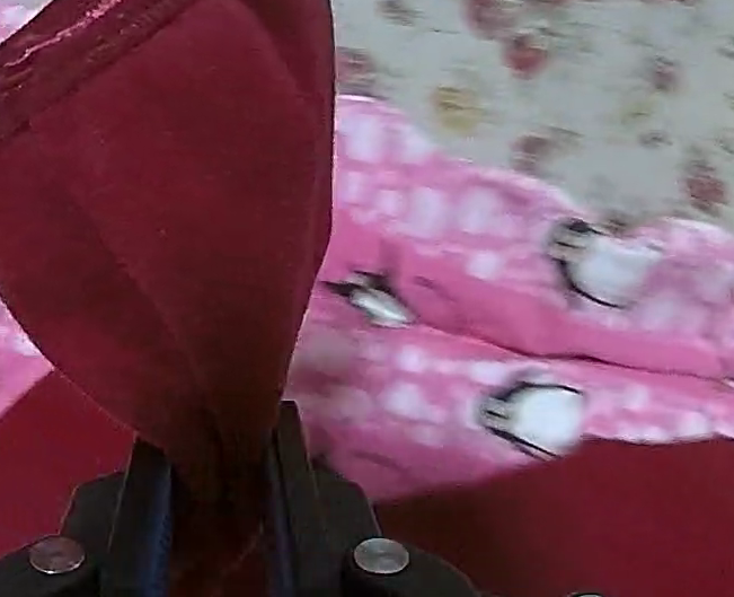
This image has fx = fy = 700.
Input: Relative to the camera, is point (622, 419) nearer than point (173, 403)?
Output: no
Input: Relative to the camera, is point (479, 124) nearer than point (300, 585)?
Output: no
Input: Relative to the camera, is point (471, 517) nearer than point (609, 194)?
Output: yes
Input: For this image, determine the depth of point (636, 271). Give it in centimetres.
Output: ~30.6 cm
